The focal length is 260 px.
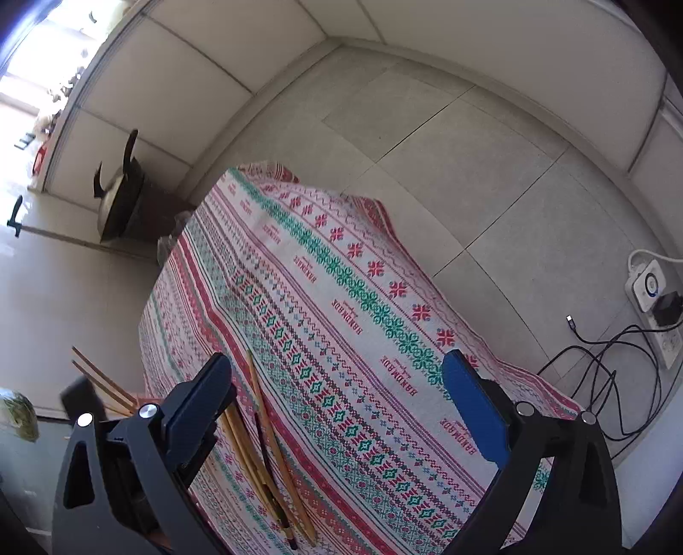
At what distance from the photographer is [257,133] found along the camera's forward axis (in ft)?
2.929

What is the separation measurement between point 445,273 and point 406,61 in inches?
28.26

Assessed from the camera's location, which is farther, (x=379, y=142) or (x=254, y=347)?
(x=379, y=142)

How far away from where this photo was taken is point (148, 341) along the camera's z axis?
1.477 ft

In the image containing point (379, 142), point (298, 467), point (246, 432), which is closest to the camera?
point (298, 467)

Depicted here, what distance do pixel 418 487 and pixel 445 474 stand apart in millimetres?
27

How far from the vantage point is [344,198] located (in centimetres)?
30.1

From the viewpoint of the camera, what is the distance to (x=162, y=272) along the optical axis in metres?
0.450

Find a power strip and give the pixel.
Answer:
[653, 299]

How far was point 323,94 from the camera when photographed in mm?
752

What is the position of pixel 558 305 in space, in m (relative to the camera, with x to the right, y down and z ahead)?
(0.376, 0.040, 0.329)

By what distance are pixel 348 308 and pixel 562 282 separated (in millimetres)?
391

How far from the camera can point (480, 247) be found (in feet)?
1.392

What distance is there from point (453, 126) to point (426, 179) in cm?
16.7

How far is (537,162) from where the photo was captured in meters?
0.381

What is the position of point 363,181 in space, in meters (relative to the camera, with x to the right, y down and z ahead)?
(0.060, -0.237, 0.585)

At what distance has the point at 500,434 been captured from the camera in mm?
58

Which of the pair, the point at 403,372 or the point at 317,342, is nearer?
the point at 403,372
